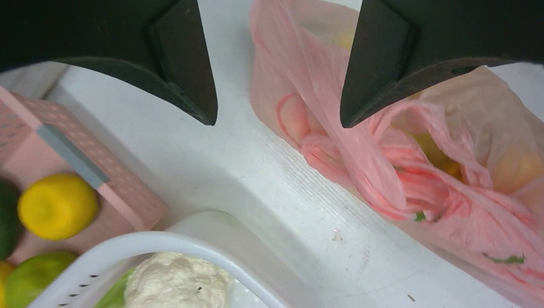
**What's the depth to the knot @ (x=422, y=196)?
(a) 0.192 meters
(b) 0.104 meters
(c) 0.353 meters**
a

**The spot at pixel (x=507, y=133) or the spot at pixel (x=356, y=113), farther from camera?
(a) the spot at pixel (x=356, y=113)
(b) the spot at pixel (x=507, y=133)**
b

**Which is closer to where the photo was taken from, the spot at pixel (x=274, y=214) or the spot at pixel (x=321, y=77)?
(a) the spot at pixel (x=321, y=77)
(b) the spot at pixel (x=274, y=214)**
a

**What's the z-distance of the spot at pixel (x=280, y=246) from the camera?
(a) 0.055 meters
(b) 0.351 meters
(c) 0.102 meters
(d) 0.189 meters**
b

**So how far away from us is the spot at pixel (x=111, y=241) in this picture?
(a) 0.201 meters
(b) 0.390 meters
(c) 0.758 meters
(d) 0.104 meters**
a

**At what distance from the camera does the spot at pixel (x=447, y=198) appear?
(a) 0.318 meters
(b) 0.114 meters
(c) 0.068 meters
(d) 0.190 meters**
d

